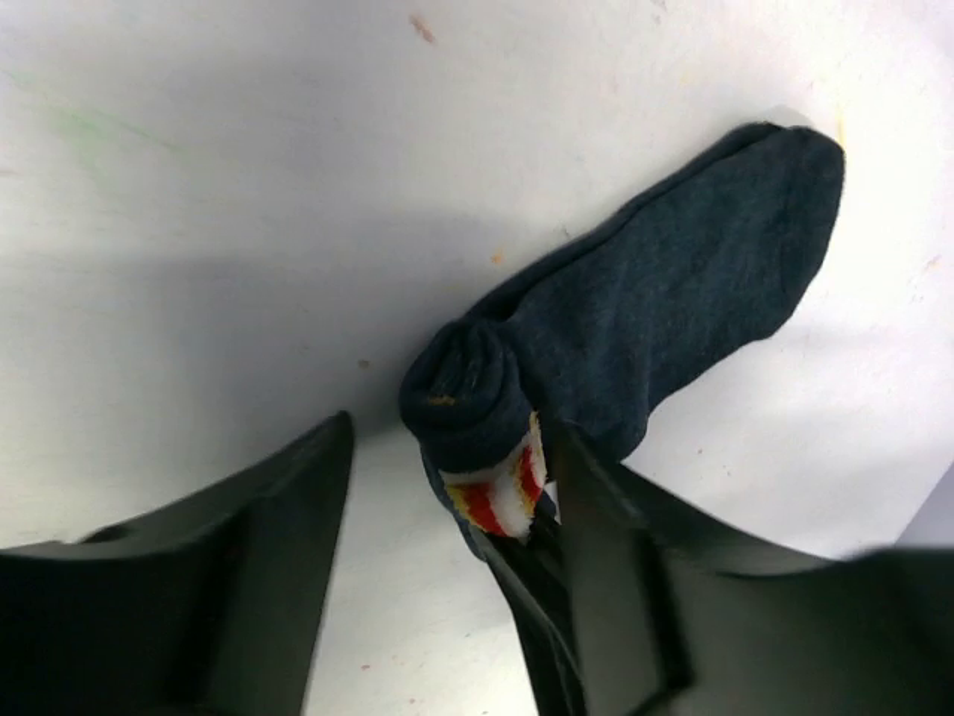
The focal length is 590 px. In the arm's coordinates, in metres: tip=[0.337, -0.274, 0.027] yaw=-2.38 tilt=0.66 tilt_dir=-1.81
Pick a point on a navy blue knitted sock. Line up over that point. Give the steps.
Navy blue knitted sock: pixel (707, 261)
Going straight down, the gripper lands at: (451, 431)
Offset right in the picture ≈ 0.096 m
Offset up in the picture ≈ 0.024 m
Picture right, in the arm's axes = (cos(yaw), sin(yaw)) = (cos(-2.38), sin(-2.38)) = (-0.724, -0.690)
Picture up, in the arm's axes = (-sin(yaw), cos(yaw)) = (0.690, -0.724)
Move = offset right · picture right + offset up · picture up = 0.096 · (-0.724, -0.690) + 0.024 · (0.690, -0.724) = (-0.053, -0.084) m
Target = tip + move = (0.337, -0.274) + (-0.053, -0.084) = (0.284, -0.358) m
Distance to move = √((-0.053)² + (-0.084)²) = 0.099 m
Lined up already (within 0.02 m)? 0.099 ≥ 0.02, so no
